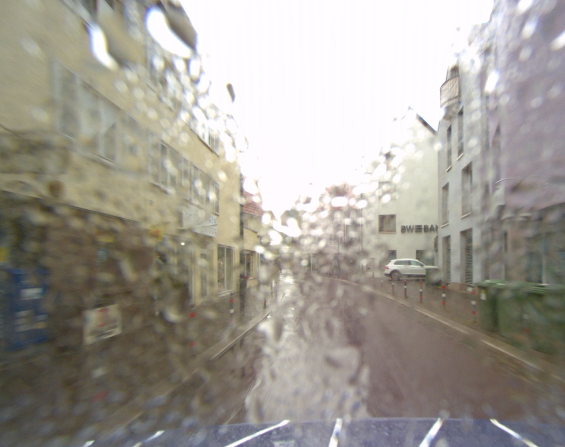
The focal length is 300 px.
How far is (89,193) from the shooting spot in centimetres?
717

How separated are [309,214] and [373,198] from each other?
1284 cm

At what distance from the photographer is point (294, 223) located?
39.9 meters

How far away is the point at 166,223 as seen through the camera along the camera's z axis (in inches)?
392

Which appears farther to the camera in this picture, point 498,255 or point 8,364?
point 498,255

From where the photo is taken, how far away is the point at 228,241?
49.9 ft

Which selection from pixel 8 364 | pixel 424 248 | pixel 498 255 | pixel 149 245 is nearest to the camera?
pixel 8 364

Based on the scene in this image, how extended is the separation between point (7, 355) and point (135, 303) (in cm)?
319

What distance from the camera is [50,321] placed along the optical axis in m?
5.65

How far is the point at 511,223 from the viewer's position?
22.4 ft

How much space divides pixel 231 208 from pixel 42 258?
10.2 m

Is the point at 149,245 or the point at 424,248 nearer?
the point at 149,245

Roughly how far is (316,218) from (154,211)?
100 ft

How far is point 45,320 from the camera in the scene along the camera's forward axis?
587cm

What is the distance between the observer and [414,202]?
25.9m

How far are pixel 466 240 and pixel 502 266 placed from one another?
3.18 metres

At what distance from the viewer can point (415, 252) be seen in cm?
2524

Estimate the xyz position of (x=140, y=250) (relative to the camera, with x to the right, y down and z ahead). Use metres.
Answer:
(-3.54, 0.76, 8.63)

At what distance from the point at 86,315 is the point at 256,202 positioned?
2381 cm

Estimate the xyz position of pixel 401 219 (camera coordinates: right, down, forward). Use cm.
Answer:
(1099, -45, 2616)

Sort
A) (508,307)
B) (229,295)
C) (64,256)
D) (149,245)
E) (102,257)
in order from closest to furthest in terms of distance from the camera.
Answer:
(508,307) → (64,256) → (102,257) → (149,245) → (229,295)

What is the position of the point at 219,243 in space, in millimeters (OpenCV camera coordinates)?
(-2586, 946, 14152)

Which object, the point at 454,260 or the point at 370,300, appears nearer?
the point at 370,300
